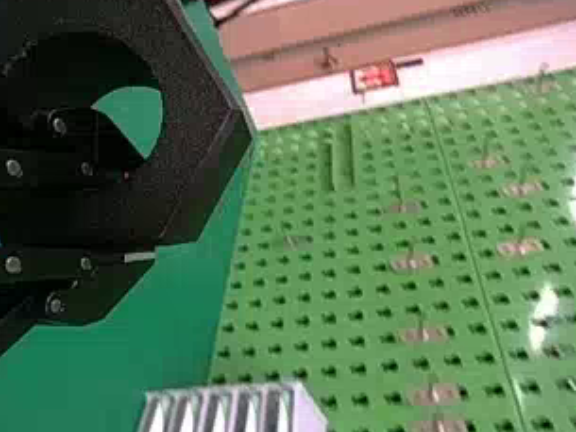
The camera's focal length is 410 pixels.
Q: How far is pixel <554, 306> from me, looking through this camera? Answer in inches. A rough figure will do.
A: approx. 25 inches
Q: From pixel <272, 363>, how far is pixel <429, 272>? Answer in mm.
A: approx. 328 millimeters
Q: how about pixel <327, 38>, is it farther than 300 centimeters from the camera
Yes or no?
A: no
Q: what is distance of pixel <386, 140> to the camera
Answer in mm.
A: approx. 1048 millimeters
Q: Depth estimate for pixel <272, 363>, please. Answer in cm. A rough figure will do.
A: approx. 71 centimeters
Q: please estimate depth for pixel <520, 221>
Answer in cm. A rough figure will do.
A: approx. 76 centimeters
